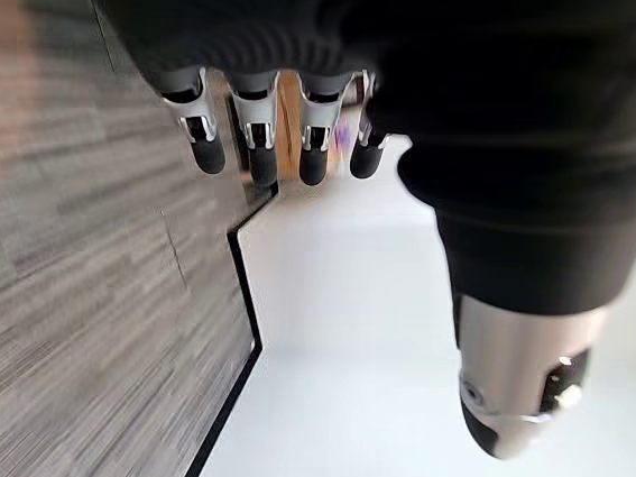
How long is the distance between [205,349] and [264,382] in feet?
1.001

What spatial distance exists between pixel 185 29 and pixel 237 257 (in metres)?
1.390

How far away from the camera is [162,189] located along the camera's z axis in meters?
1.032

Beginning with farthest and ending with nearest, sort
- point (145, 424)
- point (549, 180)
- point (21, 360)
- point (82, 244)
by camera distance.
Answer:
point (145, 424), point (82, 244), point (21, 360), point (549, 180)

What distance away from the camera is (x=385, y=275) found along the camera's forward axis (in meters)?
1.284

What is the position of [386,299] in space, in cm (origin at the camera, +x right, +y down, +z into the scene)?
(25.9, 23.0, 132.0)

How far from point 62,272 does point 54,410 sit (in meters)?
0.279

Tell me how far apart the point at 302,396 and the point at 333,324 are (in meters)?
0.303

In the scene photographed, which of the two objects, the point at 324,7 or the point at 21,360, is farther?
the point at 21,360

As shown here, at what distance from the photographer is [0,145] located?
2.036ft

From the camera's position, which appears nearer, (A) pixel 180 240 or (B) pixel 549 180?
(B) pixel 549 180

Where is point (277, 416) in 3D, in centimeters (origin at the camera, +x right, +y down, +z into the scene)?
(-14.2, 63.1, 121.2)

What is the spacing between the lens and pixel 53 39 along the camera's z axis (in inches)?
28.61

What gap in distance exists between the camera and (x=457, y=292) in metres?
0.100

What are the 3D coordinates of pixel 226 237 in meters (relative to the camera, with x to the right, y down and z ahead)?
(-0.361, -0.003, 1.370)

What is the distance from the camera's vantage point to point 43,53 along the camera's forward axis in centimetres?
70.7

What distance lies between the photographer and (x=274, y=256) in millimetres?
1376

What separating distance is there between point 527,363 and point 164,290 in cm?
105.7

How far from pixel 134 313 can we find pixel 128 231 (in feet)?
0.703

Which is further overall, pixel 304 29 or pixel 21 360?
pixel 21 360

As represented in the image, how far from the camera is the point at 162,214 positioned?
3.368 feet

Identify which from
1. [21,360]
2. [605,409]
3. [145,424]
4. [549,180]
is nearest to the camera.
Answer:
[549,180]

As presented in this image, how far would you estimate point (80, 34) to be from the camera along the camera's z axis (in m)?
0.790
